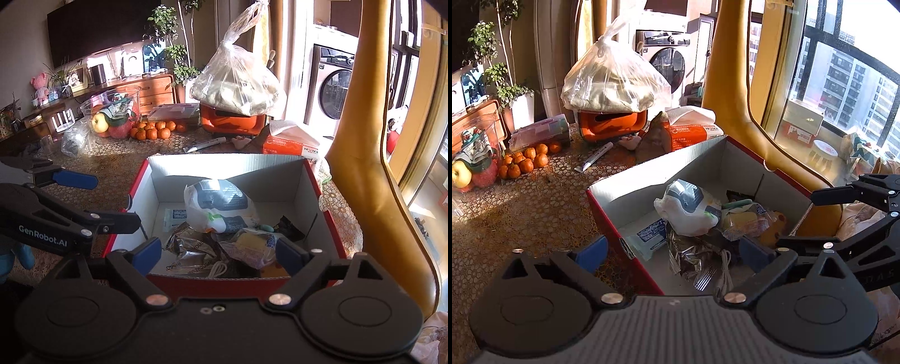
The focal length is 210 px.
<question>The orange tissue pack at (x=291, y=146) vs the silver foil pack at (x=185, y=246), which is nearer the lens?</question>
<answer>The nearer one is the silver foil pack.</answer>
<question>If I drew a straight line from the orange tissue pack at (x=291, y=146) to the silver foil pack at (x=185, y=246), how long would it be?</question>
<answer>I get 0.303m.</answer>
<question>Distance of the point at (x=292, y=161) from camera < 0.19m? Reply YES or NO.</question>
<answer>NO</answer>
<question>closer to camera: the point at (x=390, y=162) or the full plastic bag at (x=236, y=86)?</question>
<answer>The full plastic bag at (x=236, y=86) is nearer.</answer>
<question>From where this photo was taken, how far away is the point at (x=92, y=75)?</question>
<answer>Its depth is about 1.551m.</answer>
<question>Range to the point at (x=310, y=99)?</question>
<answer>I'd estimate 1.487m.</answer>
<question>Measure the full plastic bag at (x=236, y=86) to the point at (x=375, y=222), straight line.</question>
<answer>Straight line: 0.505m.</answer>
